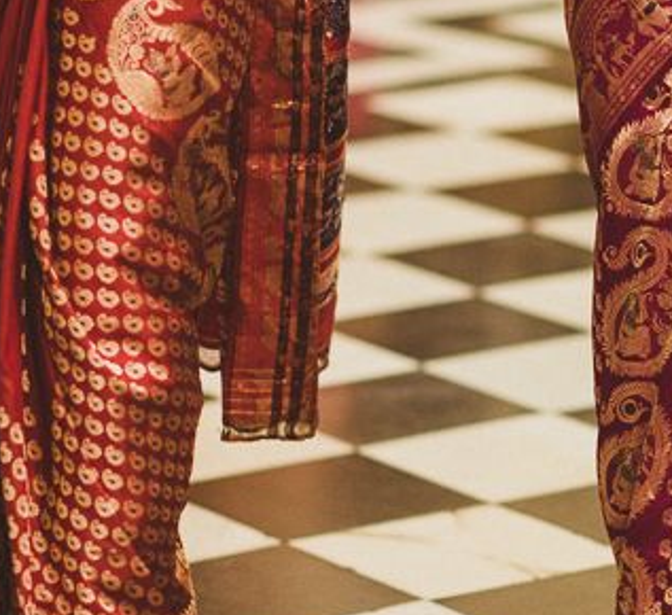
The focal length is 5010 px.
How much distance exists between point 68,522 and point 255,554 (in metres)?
1.59

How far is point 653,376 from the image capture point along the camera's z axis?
4.66m

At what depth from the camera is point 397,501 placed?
6.25m

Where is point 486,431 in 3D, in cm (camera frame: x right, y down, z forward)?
(20, 17, 671)

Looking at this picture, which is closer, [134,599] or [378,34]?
[134,599]

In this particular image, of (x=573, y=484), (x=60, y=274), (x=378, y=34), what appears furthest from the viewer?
(x=378, y=34)

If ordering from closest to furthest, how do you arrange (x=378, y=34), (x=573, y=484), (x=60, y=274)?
(x=60, y=274) < (x=573, y=484) < (x=378, y=34)

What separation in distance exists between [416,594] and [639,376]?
111 cm

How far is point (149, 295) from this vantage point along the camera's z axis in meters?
4.39

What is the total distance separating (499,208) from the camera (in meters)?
8.55

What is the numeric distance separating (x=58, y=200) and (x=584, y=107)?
0.61 m

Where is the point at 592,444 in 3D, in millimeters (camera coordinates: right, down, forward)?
(339, 181, 6615)

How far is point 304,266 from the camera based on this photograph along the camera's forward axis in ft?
15.9

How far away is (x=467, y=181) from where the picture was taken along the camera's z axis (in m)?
8.83

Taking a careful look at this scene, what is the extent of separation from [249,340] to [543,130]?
4.59 m

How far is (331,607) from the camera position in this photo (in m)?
5.65

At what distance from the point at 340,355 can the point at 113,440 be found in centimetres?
292

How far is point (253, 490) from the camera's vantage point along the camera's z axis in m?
6.31

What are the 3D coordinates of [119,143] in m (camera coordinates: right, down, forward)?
(-0.19, -0.14, 4.34)

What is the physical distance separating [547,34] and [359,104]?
114cm

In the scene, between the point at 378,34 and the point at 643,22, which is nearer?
the point at 643,22

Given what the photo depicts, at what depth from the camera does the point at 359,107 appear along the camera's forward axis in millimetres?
9691

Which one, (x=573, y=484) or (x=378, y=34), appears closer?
(x=573, y=484)
